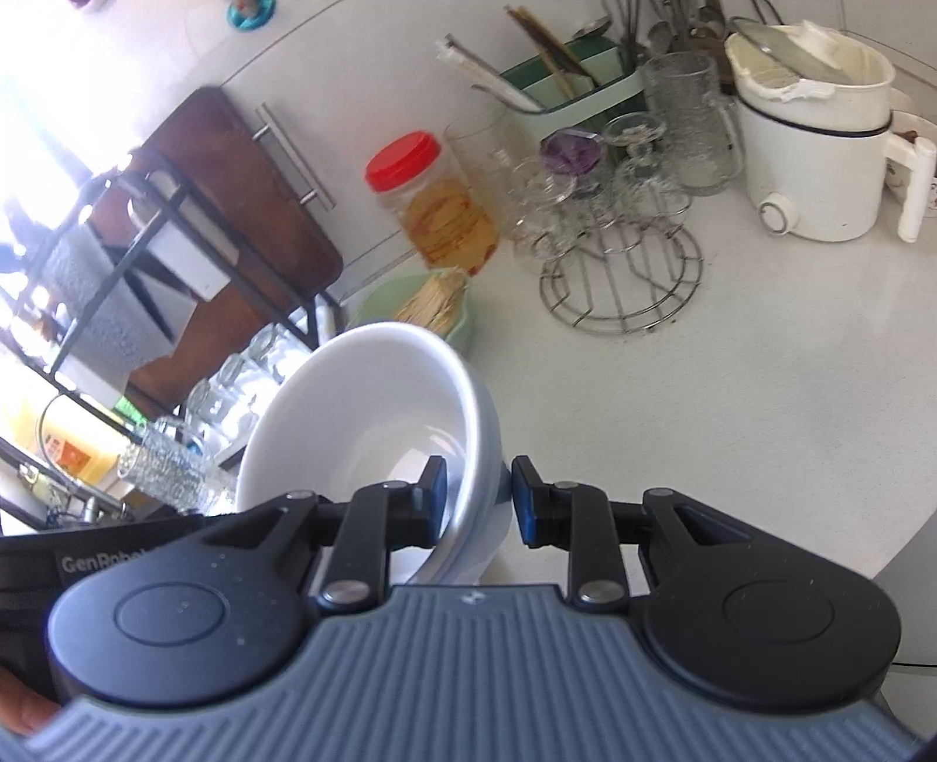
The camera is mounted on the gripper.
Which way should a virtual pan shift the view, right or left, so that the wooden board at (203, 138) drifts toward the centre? left
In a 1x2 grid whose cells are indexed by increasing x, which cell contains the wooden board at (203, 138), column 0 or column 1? column 0
